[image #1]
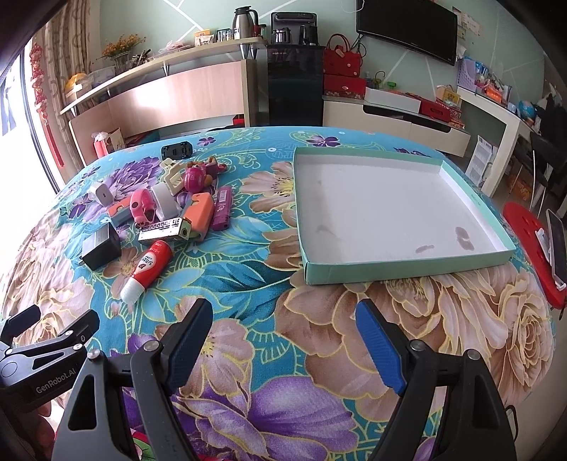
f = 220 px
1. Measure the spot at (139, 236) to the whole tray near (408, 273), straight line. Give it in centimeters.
roughly 29.1 centimetres
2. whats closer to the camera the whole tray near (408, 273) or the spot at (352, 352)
the spot at (352, 352)
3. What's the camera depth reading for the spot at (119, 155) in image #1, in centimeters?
roughly 44.1 centimetres
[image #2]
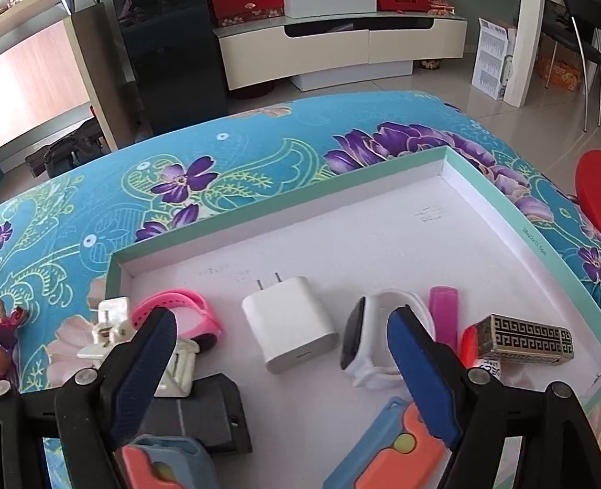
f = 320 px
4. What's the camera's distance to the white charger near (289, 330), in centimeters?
roughly 16.5 centimetres
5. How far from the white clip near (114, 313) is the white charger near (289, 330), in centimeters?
roughly 9.0 centimetres
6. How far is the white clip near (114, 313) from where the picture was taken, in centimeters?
roughly 13.4 centimetres
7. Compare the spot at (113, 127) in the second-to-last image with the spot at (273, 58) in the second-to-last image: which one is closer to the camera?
the spot at (273, 58) in the second-to-last image
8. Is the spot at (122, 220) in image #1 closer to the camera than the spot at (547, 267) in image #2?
no
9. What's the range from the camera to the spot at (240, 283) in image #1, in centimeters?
roughly 19.1 centimetres
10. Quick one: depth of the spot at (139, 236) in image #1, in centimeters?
roughly 21.7 centimetres
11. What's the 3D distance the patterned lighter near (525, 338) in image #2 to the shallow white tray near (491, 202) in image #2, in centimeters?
roughly 12.2 centimetres
